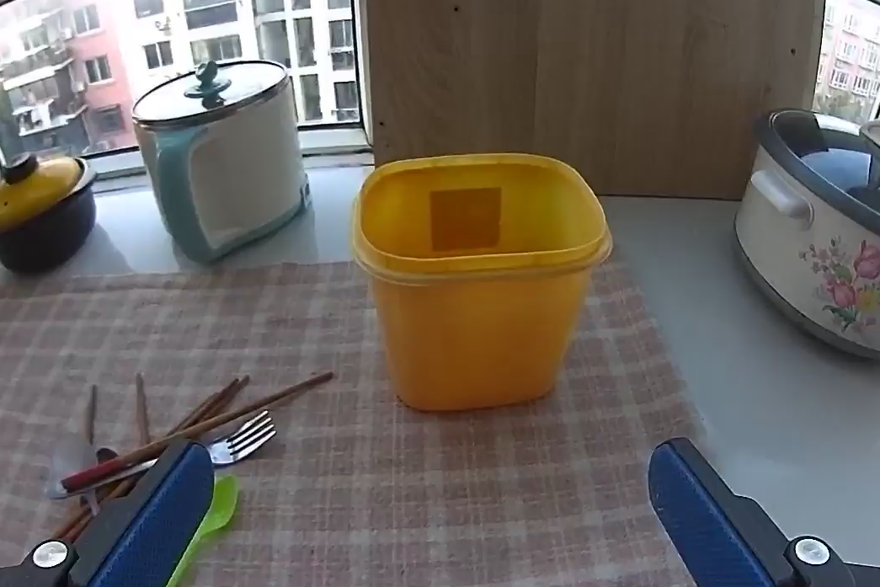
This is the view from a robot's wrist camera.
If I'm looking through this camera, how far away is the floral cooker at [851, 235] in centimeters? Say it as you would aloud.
thirty-one centimetres
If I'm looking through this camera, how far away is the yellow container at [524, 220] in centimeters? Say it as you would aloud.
thirty-six centimetres
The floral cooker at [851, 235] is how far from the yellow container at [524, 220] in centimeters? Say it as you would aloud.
twenty-seven centimetres
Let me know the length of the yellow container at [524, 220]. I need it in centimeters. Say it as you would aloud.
seventeen centimetres
